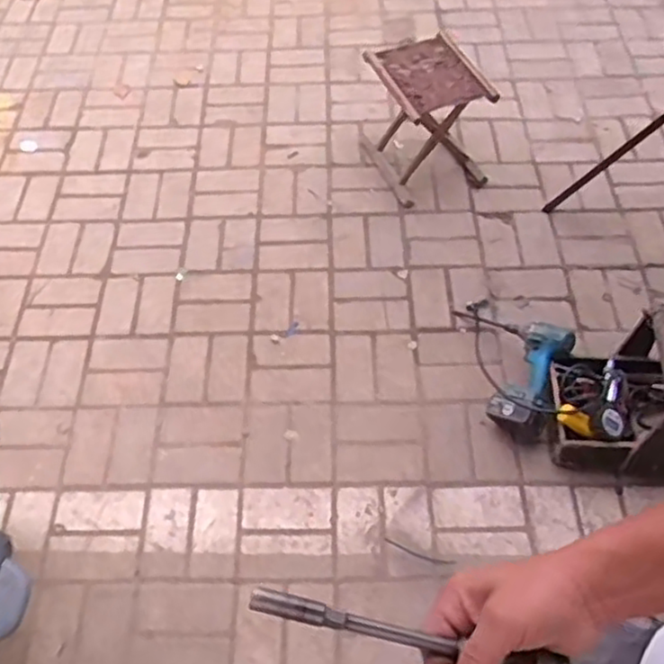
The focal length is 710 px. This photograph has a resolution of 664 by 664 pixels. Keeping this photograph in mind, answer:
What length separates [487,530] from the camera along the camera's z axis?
141.2cm

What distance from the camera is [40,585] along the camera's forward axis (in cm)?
137.7

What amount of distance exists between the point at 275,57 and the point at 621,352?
1421mm

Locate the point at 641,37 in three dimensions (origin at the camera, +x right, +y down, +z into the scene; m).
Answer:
(0.935, -0.890, 2.172)

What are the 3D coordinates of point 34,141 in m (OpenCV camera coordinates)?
(-0.883, -0.565, 2.078)

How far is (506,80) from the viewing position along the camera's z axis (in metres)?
2.132

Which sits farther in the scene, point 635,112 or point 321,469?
point 635,112

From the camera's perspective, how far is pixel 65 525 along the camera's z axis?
1433 millimetres

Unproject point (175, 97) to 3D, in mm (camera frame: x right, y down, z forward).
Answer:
(-481, -721, 2169)

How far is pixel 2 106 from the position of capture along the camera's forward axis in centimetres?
217.7

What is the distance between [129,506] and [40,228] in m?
0.863

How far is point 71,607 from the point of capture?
1.344 m

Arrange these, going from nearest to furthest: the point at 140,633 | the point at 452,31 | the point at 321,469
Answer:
1. the point at 140,633
2. the point at 321,469
3. the point at 452,31

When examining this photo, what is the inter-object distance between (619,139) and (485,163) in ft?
1.191

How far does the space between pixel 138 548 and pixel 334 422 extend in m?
0.483

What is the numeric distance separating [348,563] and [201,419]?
0.456 m

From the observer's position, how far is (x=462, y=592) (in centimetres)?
44.7

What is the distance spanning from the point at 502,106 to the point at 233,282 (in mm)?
945

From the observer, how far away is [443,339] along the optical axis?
1671 mm

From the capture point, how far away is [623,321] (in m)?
1.670

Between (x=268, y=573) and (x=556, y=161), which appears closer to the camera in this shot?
(x=268, y=573)

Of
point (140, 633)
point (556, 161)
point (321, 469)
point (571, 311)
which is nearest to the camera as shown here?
point (140, 633)

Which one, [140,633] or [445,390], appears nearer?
[140,633]
